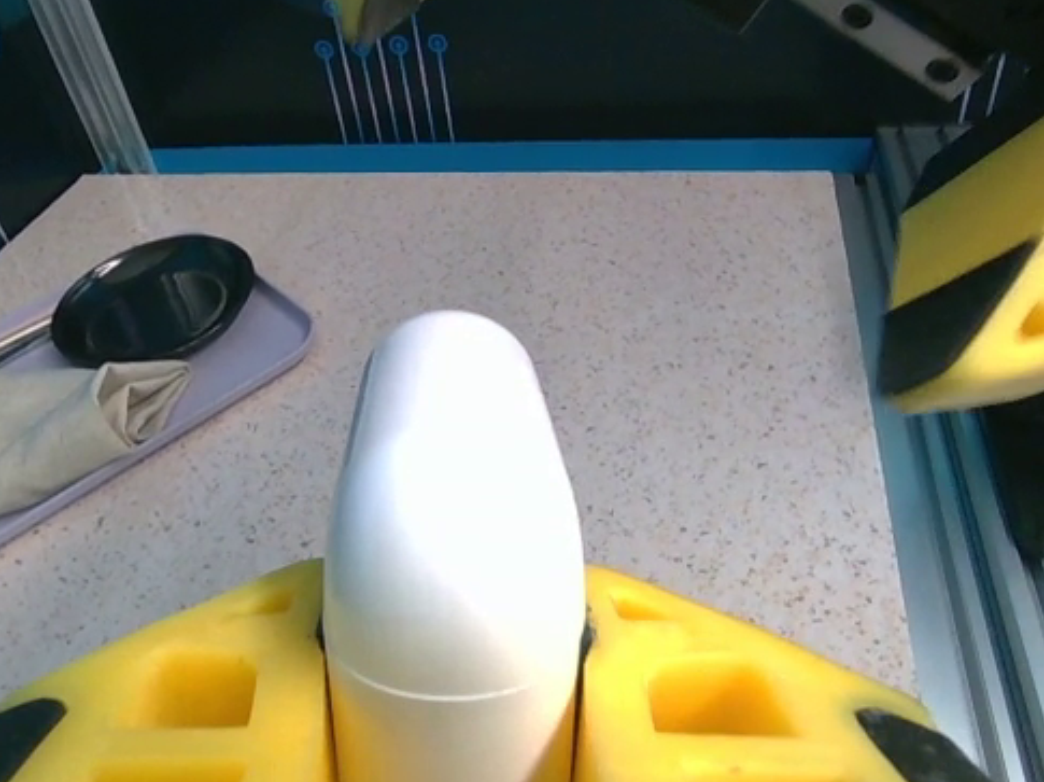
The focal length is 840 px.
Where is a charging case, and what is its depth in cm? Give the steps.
Pixel: (450, 505)
Endpoints: (326, 568), (584, 568)
Span in pixels = 584 - 326 = 258 px
Real span: about 2.0 cm
Distance from the camera = focal length * real span / span in pixels = 840 * 2.0 / 258 = 6.5 cm
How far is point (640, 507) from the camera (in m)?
0.430
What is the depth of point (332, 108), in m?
0.811
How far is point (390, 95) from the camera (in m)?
0.785
